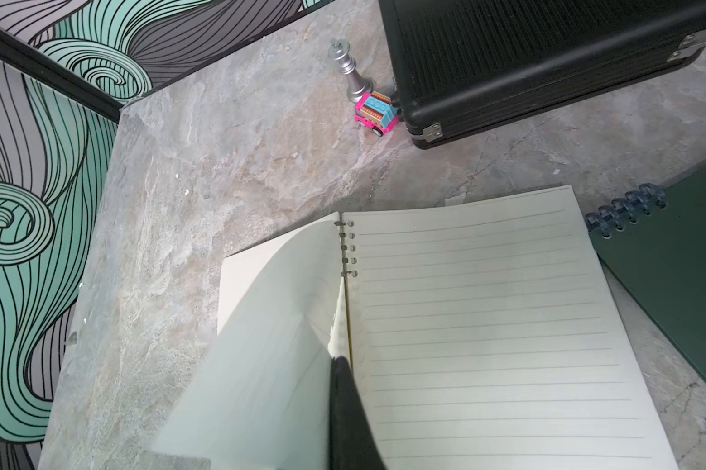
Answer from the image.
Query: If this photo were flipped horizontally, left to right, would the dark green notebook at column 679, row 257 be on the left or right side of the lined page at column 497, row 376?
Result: Left.
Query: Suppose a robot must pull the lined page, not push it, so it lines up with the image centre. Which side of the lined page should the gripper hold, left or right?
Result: Left.
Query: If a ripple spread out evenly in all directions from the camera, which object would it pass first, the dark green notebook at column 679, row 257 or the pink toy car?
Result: The dark green notebook.
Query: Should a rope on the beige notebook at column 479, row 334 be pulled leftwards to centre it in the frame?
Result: Yes.
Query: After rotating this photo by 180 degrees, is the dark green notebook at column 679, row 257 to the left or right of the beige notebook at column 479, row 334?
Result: Left.
